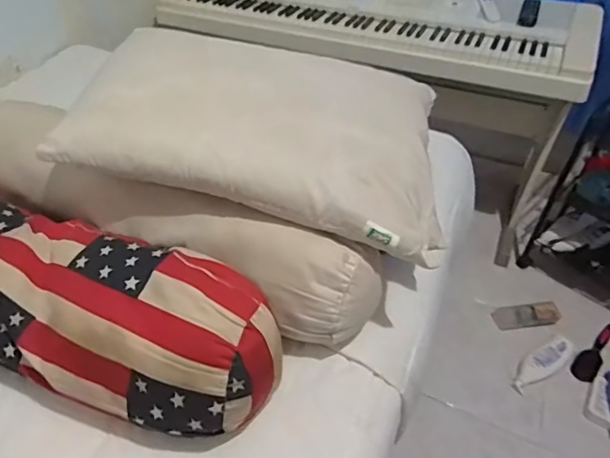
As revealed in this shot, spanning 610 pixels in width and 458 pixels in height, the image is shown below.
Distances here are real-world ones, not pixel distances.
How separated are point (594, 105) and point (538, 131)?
6.69 inches

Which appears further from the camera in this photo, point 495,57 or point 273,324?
point 495,57

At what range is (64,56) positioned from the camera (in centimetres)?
134.4

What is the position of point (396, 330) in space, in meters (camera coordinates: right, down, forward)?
(0.133, 0.155, 0.801)

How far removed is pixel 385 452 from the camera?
69.6cm

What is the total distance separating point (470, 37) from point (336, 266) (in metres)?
1.056

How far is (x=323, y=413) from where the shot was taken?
2.271 feet

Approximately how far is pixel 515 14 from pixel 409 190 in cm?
102.1

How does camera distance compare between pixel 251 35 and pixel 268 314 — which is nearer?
pixel 268 314

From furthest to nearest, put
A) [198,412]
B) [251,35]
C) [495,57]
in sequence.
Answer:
[251,35]
[495,57]
[198,412]

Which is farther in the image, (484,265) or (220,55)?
(484,265)

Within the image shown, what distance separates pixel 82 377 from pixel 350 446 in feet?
1.191

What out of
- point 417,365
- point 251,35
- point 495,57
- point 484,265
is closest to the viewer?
point 417,365

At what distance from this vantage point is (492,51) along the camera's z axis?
1389 millimetres

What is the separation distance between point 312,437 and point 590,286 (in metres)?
1.341

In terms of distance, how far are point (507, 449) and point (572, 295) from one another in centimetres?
57.9

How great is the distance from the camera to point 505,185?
1942 millimetres

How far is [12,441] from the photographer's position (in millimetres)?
609

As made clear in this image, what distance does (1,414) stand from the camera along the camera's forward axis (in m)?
0.636

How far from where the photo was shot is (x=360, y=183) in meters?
0.660

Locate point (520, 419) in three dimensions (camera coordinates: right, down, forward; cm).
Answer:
(56.5, 51.3, 147.4)

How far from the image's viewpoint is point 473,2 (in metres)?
1.534

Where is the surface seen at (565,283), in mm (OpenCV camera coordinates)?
(805, 165, 1718)
